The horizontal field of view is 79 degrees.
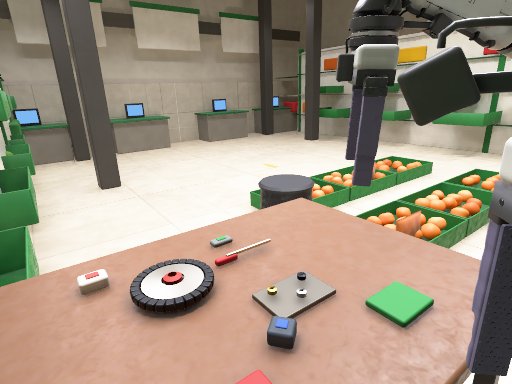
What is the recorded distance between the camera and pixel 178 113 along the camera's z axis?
863.1 cm

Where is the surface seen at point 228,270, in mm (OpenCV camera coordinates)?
(-81, 230, 912)

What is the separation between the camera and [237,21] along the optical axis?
8.990m

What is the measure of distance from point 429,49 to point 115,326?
7.709m

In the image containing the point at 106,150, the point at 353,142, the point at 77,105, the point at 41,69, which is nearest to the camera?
the point at 353,142

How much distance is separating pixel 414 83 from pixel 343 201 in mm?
3653

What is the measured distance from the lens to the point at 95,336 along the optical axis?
2.228ft

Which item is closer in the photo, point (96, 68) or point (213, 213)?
point (213, 213)

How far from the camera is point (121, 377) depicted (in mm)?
578

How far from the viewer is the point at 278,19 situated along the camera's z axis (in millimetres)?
10180

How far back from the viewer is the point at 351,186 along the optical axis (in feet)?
12.612

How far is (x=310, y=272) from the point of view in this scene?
886 mm

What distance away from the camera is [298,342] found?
643 millimetres

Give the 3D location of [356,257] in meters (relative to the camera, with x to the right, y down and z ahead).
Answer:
(0.308, 0.201, 0.956)

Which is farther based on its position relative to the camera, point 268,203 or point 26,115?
point 26,115

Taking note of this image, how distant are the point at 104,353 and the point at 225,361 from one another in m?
0.251

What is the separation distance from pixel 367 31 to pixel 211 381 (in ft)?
2.018

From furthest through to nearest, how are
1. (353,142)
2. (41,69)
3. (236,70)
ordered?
(236,70)
(41,69)
(353,142)

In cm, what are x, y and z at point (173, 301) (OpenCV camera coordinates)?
(-19.4, 25.8, 73.3)

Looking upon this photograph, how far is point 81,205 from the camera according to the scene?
12.936ft

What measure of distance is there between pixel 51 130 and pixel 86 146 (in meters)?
0.709

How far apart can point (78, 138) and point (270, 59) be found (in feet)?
18.159
